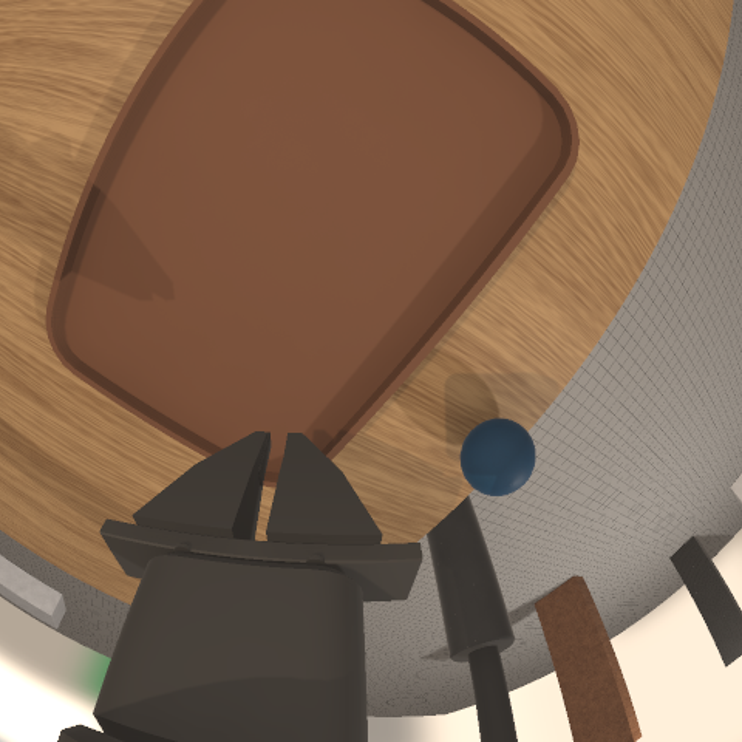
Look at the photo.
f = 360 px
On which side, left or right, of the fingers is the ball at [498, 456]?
Right.
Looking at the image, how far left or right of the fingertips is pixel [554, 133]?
Right by 0.123 m.
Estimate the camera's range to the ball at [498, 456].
0.158 m.
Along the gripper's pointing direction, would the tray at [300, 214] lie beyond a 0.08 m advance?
No.
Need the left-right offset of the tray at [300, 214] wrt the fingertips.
Right by 0.007 m.
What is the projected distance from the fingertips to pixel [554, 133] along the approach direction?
0.042 m.
